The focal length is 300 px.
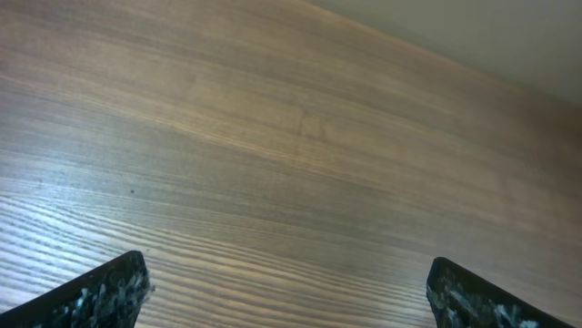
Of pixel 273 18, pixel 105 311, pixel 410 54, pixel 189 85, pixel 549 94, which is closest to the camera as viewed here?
pixel 105 311

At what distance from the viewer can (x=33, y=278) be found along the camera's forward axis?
9.99 inches

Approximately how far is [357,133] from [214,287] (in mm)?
294

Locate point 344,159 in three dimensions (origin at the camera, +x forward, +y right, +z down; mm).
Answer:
(421, 75, -7)

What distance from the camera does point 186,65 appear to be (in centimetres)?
41.6

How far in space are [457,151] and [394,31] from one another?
0.993 ft

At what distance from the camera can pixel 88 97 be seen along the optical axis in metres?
0.35

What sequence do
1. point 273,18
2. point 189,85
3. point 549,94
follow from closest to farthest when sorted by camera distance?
point 189,85 < point 273,18 < point 549,94

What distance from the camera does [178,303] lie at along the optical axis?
27.8 centimetres

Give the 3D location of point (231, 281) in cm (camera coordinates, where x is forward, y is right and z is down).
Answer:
(30.1, -6.1, 11.9)

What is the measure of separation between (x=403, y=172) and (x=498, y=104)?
35.7 cm

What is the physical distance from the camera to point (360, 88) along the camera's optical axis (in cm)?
50.7

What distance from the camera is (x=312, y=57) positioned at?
0.51 meters

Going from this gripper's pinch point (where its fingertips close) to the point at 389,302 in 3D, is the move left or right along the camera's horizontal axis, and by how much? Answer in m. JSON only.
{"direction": "right", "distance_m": 0.115}

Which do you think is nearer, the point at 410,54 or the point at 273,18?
the point at 273,18

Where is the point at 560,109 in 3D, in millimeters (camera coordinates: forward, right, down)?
(697, 643, -132)

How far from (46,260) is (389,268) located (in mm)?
357

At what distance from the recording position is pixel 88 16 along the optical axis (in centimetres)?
40.6

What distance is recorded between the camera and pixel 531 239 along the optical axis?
46.0 centimetres

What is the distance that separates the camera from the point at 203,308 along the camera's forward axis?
28.2 centimetres

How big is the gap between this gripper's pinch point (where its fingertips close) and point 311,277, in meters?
0.25

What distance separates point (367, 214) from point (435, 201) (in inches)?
4.82

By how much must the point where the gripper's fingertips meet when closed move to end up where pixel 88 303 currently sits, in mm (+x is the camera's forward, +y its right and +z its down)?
(-27, -47, -1)

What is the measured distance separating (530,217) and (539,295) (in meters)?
0.13

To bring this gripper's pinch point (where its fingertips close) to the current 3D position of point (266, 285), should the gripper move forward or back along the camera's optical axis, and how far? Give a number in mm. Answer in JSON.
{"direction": "forward", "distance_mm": 214}

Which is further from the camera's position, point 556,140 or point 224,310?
point 556,140

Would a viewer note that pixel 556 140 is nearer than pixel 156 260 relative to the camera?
No
